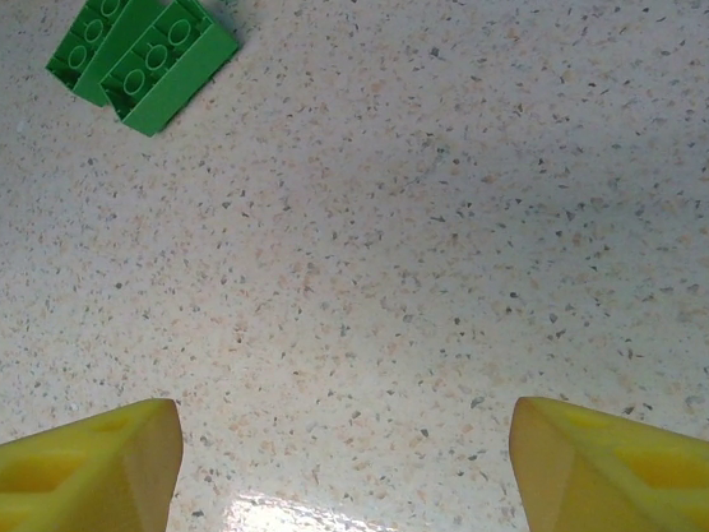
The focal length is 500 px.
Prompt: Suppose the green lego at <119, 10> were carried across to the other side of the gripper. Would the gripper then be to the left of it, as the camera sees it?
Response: Yes.

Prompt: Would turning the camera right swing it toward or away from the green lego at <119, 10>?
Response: Away from.

